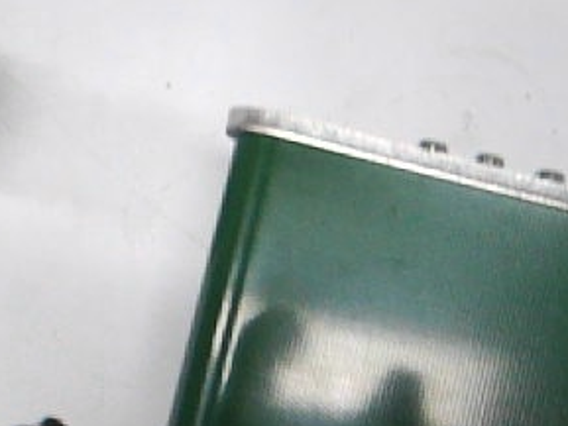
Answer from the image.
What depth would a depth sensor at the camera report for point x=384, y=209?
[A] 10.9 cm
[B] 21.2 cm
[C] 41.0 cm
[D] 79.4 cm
B
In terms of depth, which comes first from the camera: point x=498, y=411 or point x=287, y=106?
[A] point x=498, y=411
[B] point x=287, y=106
A
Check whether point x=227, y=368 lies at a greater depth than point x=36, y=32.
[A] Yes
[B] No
B
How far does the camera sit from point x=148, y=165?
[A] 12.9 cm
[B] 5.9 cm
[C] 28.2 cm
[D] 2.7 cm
C
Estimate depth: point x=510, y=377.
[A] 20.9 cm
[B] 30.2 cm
A
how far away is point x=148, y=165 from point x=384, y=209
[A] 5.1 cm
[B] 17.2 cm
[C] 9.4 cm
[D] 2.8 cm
C
